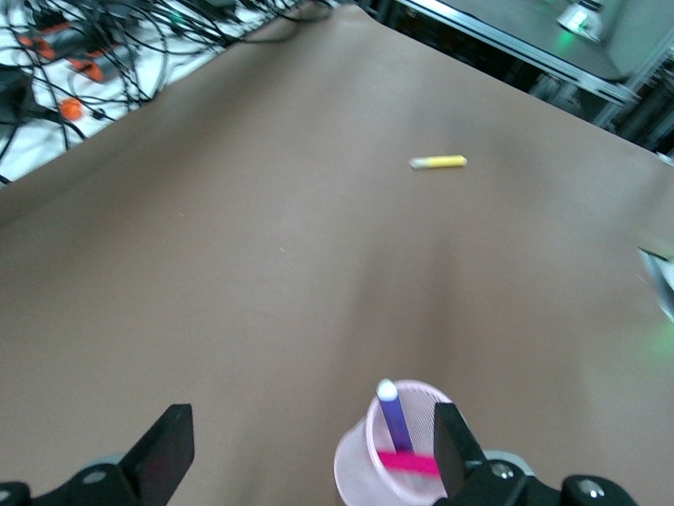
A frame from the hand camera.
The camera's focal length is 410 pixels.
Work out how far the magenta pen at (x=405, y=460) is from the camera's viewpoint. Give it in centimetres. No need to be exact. Somewhere near 33 centimetres.
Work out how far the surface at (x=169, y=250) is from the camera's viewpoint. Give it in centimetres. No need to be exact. Somewhere near 47 centimetres.
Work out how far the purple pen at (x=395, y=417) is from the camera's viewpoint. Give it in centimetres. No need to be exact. Somewhere near 33 centimetres.
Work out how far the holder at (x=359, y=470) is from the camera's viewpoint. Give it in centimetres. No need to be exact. Somewhere near 33 centimetres.
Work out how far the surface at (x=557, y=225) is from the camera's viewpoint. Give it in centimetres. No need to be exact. Somewhere near 79 centimetres.
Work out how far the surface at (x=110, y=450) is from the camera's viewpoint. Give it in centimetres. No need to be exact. Somewhere near 33 centimetres.
